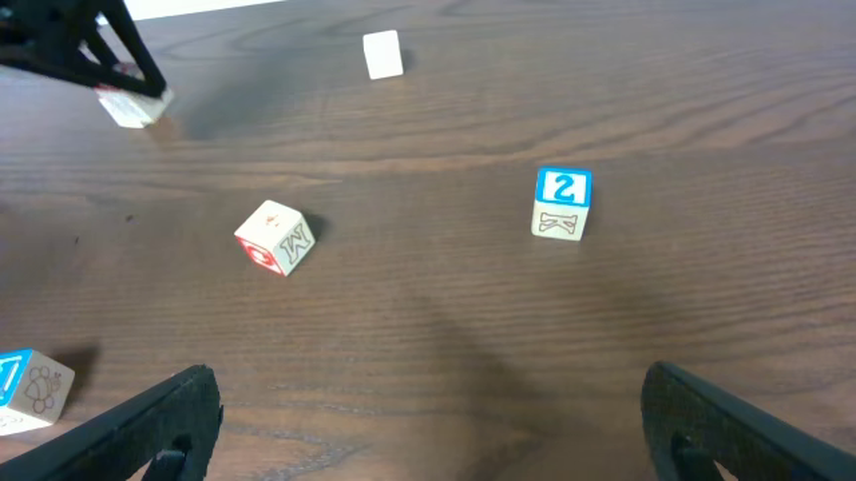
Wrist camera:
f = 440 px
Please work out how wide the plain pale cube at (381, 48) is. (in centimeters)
3.1 centimeters
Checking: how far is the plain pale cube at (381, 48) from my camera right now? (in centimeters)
38.6 centimeters
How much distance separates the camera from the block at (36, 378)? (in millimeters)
218 millimeters
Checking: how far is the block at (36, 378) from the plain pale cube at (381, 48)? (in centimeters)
33.4 centimeters
